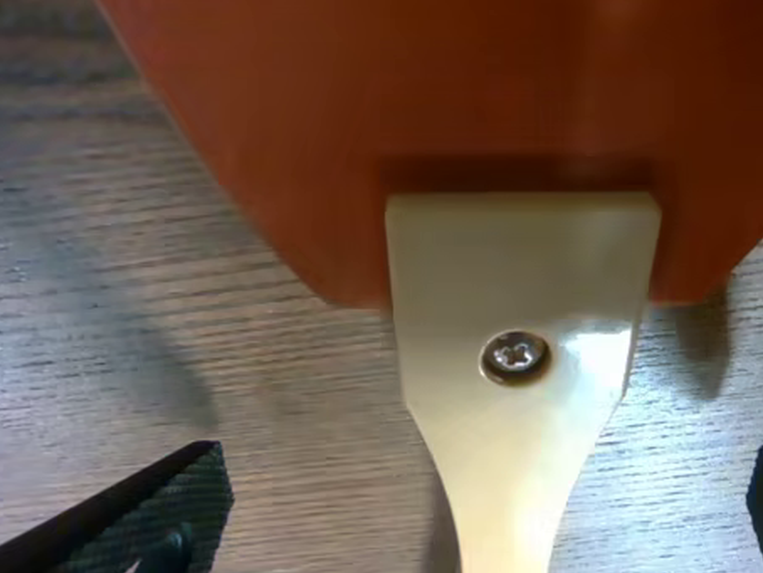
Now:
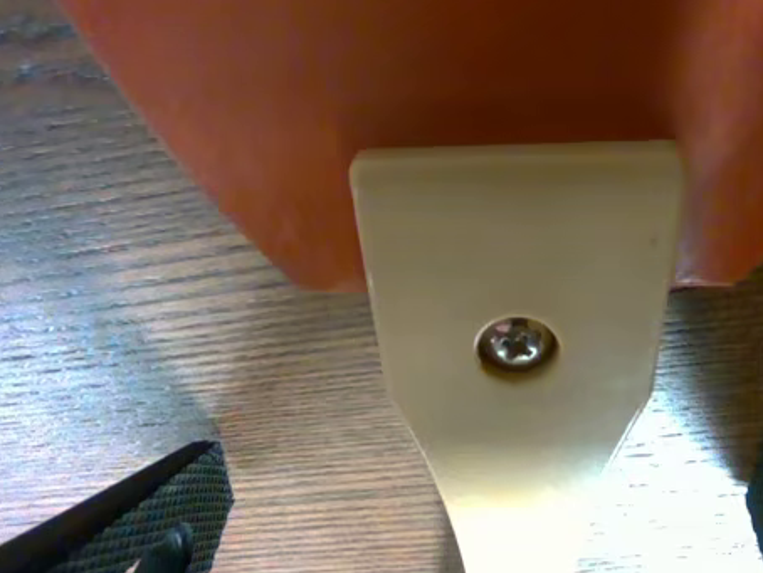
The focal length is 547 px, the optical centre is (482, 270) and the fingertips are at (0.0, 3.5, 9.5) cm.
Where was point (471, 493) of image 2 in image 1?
[470, 483]
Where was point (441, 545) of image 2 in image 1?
[430, 527]
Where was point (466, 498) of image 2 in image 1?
[465, 487]
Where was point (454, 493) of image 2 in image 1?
[456, 484]
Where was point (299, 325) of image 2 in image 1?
[313, 332]
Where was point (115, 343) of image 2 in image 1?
[136, 350]
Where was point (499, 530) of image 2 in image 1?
[493, 513]
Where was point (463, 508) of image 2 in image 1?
[462, 497]
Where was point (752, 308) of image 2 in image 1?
[705, 318]
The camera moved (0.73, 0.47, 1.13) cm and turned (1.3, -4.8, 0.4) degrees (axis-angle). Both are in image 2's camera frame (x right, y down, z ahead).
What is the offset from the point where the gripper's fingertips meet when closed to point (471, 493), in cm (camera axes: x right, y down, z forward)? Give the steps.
Match in image 1: (470, 483)
Lens distortion: small
Without the rotation = (470, 483) rotated by (-1.3, 4.8, -0.4) degrees = (518, 498)
Shift in x = 518 - 471 = 47 px
Pixels from centre = 518 - 482 = 36 px
Depth = (focal length · move right - pixels from centre · move ahead) / shift = (547 · 0.73 - 36 · 1.13) / 47 = (399.31 - 40.68) / 47 = 358.63 / 47 = 7.6 cm
Right of the camera = (x - centre x) · depth / focal length = (471 - 482) · 7.6 / 547 = -0.2 cm
Down from the camera = (y - centre y) · depth / focal length = (493 - 270) · 7.6 / 547 = 3.1 cm
Offset = (right, down, depth) - fingertips = (-0.2, 3.1, 7.6) - (0.0, 3.5, 9.5) = (-0.2, -0.4, -1.9) cm
Is that point where the fingertips would close? maybe
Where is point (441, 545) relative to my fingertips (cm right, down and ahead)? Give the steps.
Match in image 1: (430, 527)
Lens distortion: small
Without the rotation = (430, 527) rotated by (-1.3, 4.8, -0.4) degrees = (478, 541)
Shift in x = 478 - 441 = 37 px
Pixels from centre = 478 - 482 = -4 px
Depth = (focal length · move right - pixels from centre · move ahead) / shift = (547 · 0.73 - (-4) · 1.13) / 37 = (399.31 - (-4.52)) / 37 = 403.83 / 37 = 10.9 cm
Right of the camera = (x - centre x) · depth / focal length = (441 - 482) · 10.9 / 547 = -0.8 cm
Down from the camera = (y - centre y) · depth / focal length = (545 - 270) · 10.9 / 547 = 5.5 cm
Offset = (right, down, depth) - fingertips = (-0.8, 5.5, 10.9) - (0.0, 3.5, 9.5) = (-0.8, 2.0, 1.4) cm
Is that point where the fingertips would close? no
